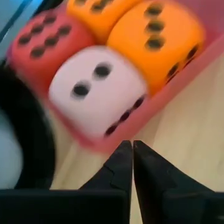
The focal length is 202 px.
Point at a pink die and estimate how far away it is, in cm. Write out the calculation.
Position in the image: (93, 90)
Endpoints: (66, 117), (124, 59)
Span in pixels = √((124 − 66)² + (117 − 59)²) = 82 px
Actual span ≈ 7.8 cm
Depth = focal length × actual span ÷ span in pixels = 202 × 7.8 ÷ 82 = 19.2 cm
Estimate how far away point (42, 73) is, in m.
0.21
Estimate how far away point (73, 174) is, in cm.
23.7
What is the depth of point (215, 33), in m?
0.28
